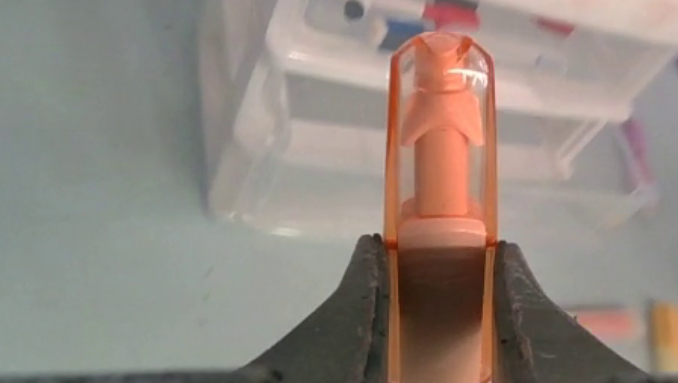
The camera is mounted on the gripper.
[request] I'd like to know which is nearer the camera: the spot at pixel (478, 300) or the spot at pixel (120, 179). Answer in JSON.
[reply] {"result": "spot at pixel (478, 300)"}
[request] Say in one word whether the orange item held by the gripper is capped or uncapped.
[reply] Capped
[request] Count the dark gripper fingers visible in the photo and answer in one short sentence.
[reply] There are two dark gripper fingers.
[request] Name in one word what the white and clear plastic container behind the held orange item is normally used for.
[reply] Storage
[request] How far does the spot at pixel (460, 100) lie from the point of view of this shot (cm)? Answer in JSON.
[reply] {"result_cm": 12.6}
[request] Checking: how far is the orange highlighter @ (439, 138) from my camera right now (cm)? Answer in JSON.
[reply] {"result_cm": 12.8}
